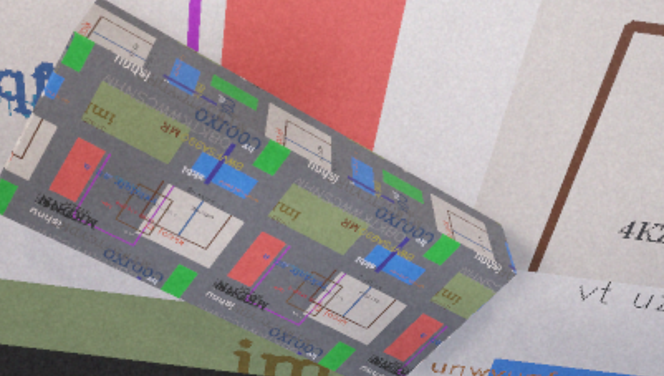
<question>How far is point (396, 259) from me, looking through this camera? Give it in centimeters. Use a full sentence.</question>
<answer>The depth at point (396, 259) is 20.6 cm.</answer>
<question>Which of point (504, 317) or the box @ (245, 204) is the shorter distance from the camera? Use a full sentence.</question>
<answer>Between point (504, 317) and the box @ (245, 204), the one more in the foreground is the box @ (245, 204).</answer>
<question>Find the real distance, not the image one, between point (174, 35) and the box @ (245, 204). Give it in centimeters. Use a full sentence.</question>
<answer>In the real scene, point (174, 35) and the box @ (245, 204) are separated by 4.9 cm, point to point.</answer>
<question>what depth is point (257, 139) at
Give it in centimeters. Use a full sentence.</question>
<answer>Measured from the camera, point (257, 139) is 18.3 cm away.</answer>
